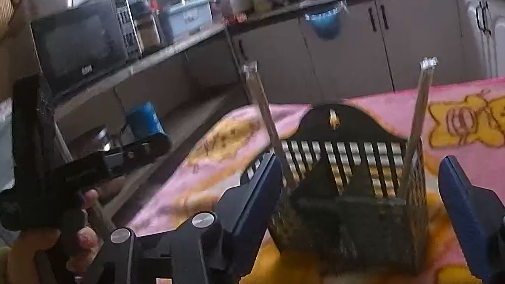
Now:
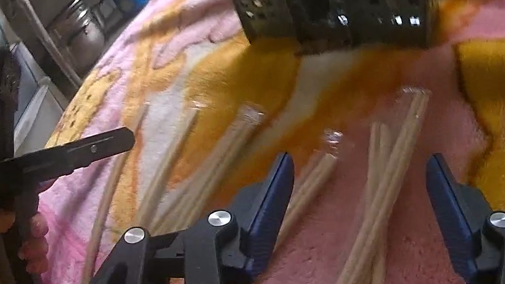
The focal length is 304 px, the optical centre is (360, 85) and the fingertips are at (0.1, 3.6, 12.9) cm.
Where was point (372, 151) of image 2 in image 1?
out of view
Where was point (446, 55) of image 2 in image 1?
[429, 281]
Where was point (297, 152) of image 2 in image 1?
out of view
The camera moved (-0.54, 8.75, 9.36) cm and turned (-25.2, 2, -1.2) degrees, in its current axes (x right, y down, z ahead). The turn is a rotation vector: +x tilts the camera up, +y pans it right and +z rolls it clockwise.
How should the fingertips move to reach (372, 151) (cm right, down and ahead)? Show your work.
In image 1: out of view, so can't triangulate
Depth by eye ≈ 16.9 cm
Right of the camera = (x - centre x) * depth / focal length = (372 - 360) * 16.9 / 304 = 0.7 cm
Down from the camera = (y - centre y) * depth / focal length = (151 - 85) * 16.9 / 304 = 3.7 cm
From the fingertips = (right, down, depth) - fingertips = (0.7, 3.7, 16.9) - (0.1, 3.6, 12.9) = (0.6, 0.1, 4.0) cm
Would closing now pinch that exact spot? no
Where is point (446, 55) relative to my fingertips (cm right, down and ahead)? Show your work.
In image 1: (429, 281)
Lens distortion: too large to triangulate
Depth by eye ≈ 19.9 cm
Right of the camera ≈ 5.8 cm
Down from the camera ≈ -2.0 cm
From the fingertips = (right, down, depth) - fingertips = (5.8, -2.0, 19.9) - (0.1, 3.6, 12.9) = (5.7, -5.6, 7.0) cm
Would closing now pinch that exact spot? no
